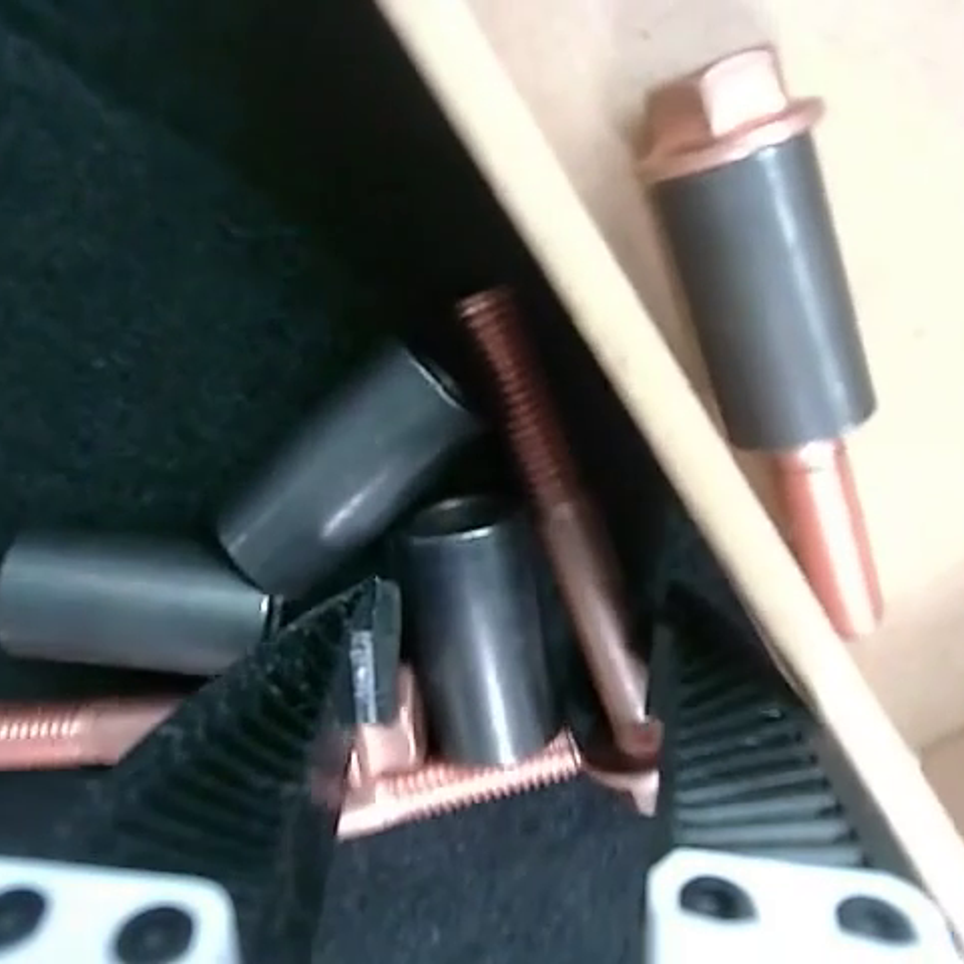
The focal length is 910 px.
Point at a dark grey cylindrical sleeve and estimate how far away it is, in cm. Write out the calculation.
Pixel: (474, 625)
Edge pixels: (463, 499), (499, 764)
Span in pixels = √((499 - 463)² + (764 - 499)²) = 267 px
Real span ≈ 3.9 cm
Distance from the camera = focal length × real span / span in pixels = 910 × 3.9 / 267 = 13.3 cm
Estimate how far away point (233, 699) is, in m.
0.104
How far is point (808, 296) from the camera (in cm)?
11.6
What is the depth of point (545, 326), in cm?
13.1
